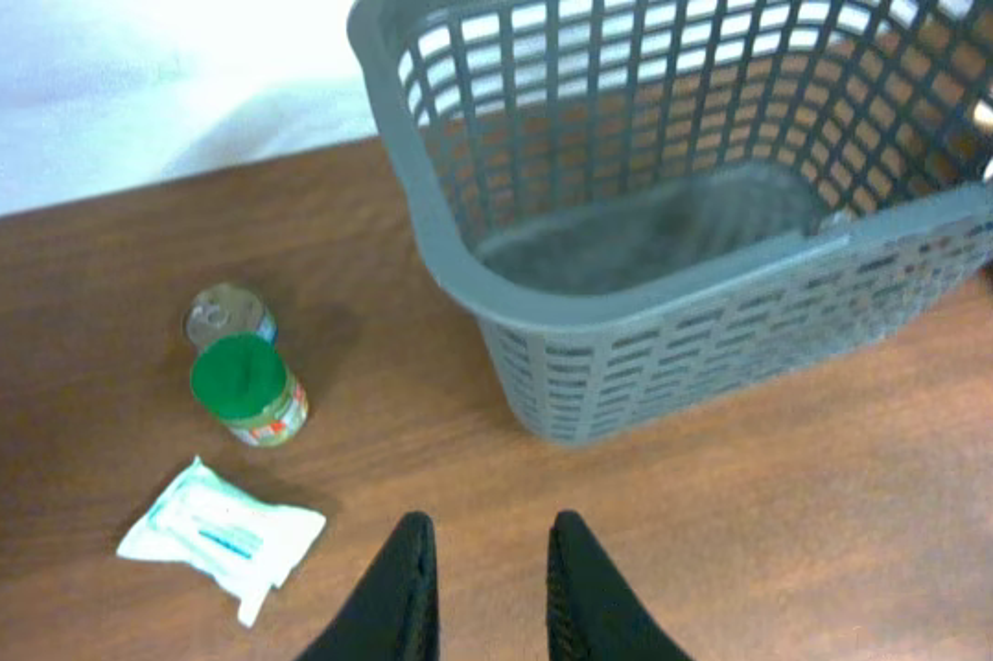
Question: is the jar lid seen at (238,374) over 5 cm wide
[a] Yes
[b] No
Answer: a

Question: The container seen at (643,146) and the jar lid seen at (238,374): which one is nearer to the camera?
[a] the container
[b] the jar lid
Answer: b

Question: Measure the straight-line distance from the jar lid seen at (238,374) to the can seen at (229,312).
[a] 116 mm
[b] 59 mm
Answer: a

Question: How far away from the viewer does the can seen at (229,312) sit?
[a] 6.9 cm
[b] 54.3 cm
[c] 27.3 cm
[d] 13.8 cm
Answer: b

